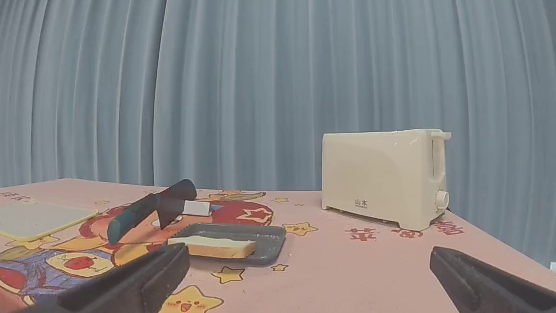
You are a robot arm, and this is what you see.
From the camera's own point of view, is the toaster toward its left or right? right
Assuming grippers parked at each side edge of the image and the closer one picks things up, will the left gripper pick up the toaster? no
